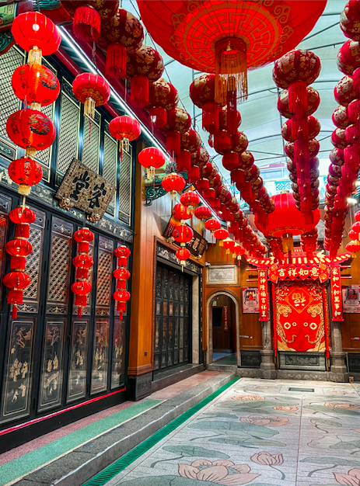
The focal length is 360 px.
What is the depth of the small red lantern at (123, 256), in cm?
595.7
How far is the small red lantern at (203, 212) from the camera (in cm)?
685.5
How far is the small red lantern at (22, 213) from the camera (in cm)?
359.8
